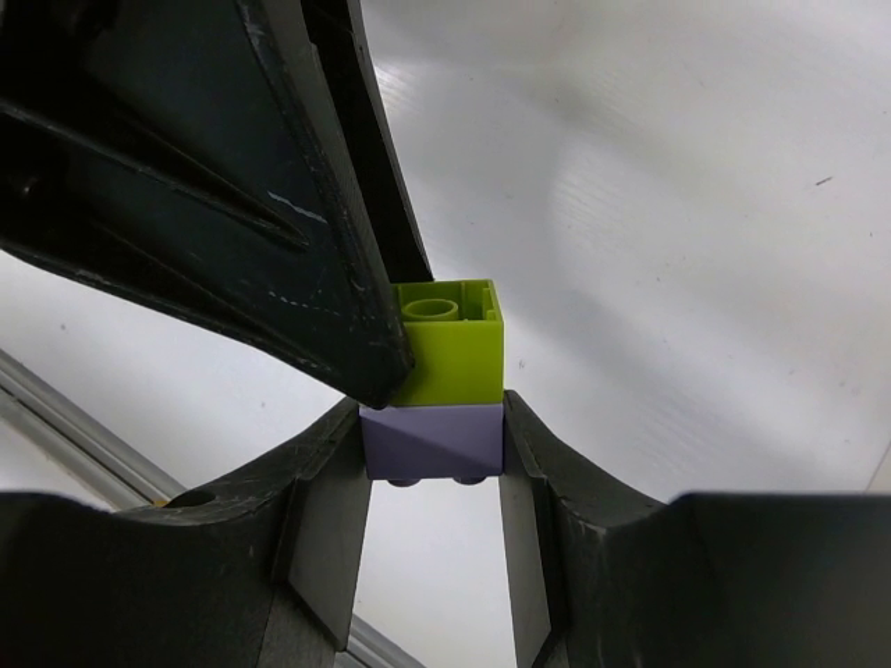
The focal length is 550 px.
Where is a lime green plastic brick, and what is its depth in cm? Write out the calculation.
Position in the image: (453, 320)
Edges: (411, 343), (503, 343)
Size in the image = 503 - 411 = 92 px
Real size: about 1.9 cm
Distance = focal length * real size / size in the image = 550 * 1.9 / 92 = 11.4 cm
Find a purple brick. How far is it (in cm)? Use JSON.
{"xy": [419, 441], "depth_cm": 12.3}
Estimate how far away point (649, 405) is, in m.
0.275
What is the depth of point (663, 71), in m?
0.249
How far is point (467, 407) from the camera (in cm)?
12.0
